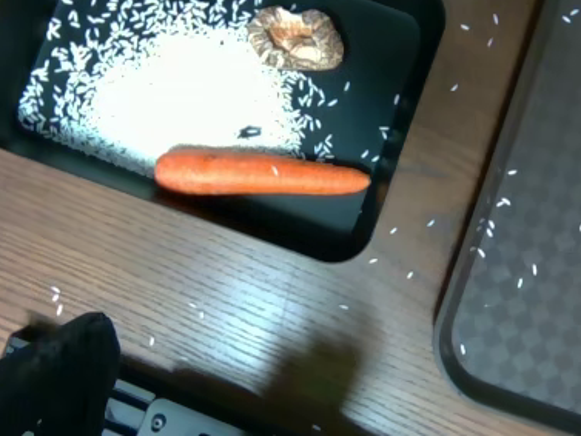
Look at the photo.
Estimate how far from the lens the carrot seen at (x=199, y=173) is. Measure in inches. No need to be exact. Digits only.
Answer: 13
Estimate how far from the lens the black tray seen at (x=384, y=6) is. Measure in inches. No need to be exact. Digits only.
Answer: 14
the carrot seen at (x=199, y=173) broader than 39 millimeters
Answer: no
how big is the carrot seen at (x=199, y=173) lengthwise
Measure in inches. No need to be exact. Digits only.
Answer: 5
